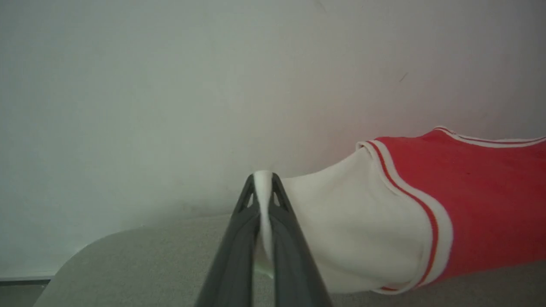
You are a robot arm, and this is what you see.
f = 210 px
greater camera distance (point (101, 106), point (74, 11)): point (101, 106)
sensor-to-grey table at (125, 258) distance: 0.275m
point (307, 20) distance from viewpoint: 0.240m
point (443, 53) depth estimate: 0.259m
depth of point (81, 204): 0.450m
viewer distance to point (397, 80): 0.281m
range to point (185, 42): 0.255m
